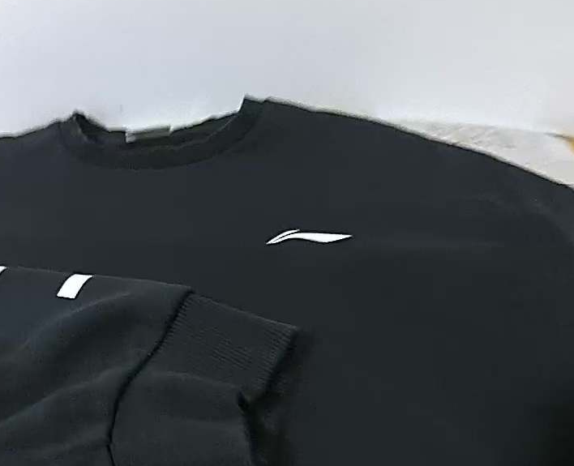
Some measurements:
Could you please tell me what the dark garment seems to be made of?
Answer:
Soft knitted fabric
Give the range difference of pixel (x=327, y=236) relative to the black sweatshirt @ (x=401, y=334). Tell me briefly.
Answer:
Estimated 6.1 cm.
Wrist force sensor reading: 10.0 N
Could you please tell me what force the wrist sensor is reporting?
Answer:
The wrist force sensor is reporting 10.0 N.
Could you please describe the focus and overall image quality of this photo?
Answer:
The image is somewhat soft and slightly blurry, with little fine detail in the dark areas.
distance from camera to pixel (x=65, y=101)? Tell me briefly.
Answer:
About 43.1 cm.
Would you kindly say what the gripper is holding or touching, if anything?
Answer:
No gripper is visible
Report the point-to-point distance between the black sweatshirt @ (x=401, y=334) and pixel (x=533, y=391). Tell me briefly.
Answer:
That's roughly 6.4 cm.
